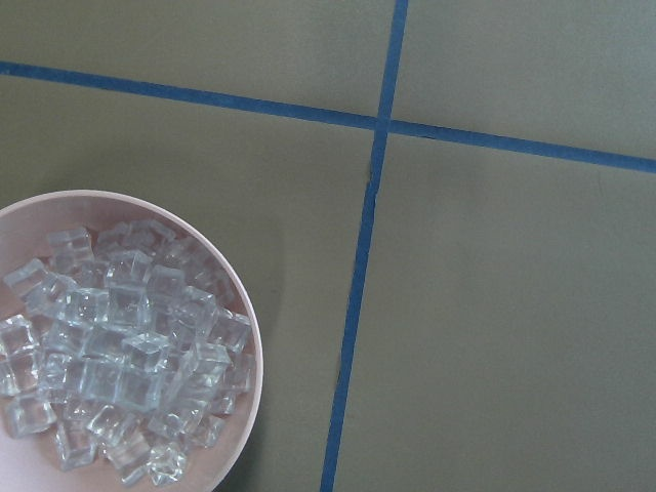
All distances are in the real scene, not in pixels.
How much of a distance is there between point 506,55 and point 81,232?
1.106ft

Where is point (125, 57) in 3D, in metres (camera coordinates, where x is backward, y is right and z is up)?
(-0.363, -0.156, 0.143)

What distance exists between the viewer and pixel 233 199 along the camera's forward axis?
1.194 feet

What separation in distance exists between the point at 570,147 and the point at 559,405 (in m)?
0.201

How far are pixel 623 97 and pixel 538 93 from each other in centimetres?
6.7

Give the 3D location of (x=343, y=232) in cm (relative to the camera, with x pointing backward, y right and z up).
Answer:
(-36.5, 1.1, 0.9)

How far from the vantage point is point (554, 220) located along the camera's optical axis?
36.7 cm

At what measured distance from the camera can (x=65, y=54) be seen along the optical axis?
36.2 centimetres

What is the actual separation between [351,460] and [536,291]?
0.638 ft

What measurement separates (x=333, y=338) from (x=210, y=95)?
8.24 inches

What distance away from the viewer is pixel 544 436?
369 mm

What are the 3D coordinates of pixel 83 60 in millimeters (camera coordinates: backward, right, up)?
(-362, -188, 141)

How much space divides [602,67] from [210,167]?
313mm

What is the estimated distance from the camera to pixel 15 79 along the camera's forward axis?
14.25 inches

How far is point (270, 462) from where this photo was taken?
366 millimetres

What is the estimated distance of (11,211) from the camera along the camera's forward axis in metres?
0.268

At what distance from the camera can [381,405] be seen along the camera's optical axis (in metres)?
0.367

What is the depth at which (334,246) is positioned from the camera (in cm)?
36.5
